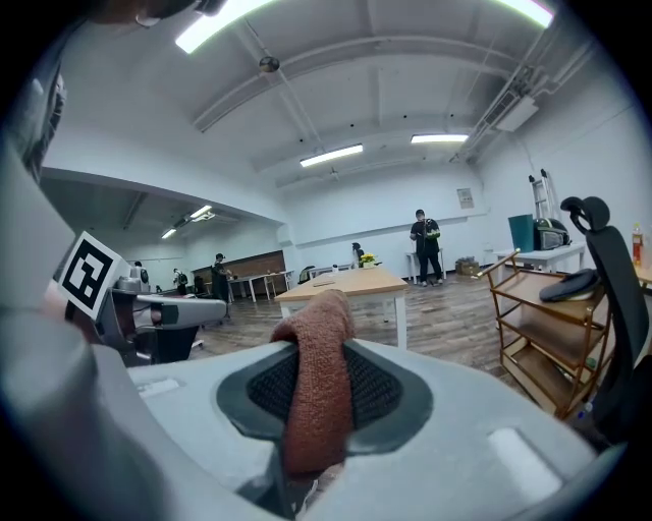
1. Q: distance between the spot at pixel [443, 205] and the spot at pixel [221, 323]? In meters, please. Tell me briefly.
Best guess: 5.86m.
2. In this image, which is closer: the spot at pixel [345, 188] or the spot at pixel [373, 333]? Tell me briefly.
the spot at pixel [373, 333]
3. Depth ordering question: the spot at pixel [265, 333] in front of the spot at pixel [221, 323] relative to the camera?
Yes
4. In the actual world, the spot at pixel [345, 188] is how far from the spot at pixel [382, 312]? In meters, please. Tell me briefly.
approx 3.21m
5. Could you estimate how far the spot at pixel [382, 312] is from the camera? In meters, please. Tell me briefly.
About 2.17m from the camera.
